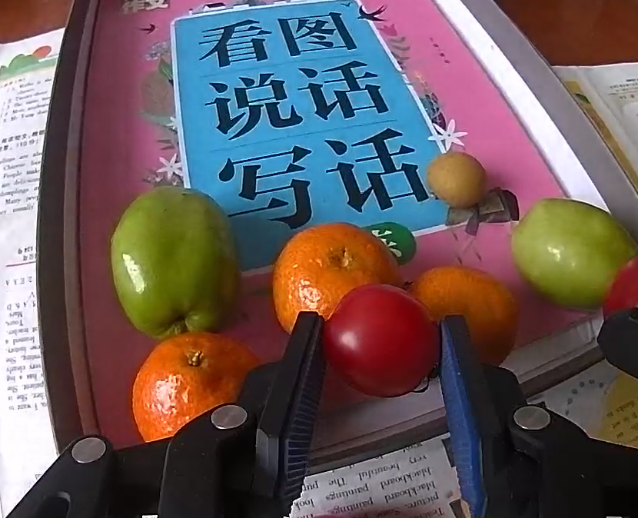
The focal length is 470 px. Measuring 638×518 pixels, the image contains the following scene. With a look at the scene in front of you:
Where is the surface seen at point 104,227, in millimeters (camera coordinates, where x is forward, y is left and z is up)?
(179, 88, 11)

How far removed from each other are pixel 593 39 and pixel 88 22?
354 millimetres

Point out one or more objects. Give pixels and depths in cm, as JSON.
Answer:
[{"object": "grey box tray", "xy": [74, 109], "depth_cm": 19.4}, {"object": "red tomato", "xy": [381, 339], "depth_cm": 11.0}, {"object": "small brown fruit", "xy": [456, 179], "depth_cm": 17.9}]

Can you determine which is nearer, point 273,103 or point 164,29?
point 273,103

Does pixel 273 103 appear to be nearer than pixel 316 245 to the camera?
No

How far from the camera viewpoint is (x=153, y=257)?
132mm

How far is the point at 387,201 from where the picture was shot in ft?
0.633

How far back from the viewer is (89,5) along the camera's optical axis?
227 mm

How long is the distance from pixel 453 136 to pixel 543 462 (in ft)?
0.570

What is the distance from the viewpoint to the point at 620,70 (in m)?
0.267

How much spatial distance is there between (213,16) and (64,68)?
9.8 centimetres

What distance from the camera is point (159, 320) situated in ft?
0.442

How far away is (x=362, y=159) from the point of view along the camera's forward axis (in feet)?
0.662

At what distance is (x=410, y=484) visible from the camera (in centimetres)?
15.1

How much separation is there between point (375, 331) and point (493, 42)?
0.660 ft

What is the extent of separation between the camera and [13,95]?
0.222 meters

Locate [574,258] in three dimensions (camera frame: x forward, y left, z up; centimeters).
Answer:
(14.7, -8.8, -0.2)

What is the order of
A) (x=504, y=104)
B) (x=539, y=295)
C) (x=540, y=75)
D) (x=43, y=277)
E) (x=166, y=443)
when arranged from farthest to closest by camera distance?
(x=504, y=104) > (x=540, y=75) > (x=539, y=295) > (x=43, y=277) > (x=166, y=443)
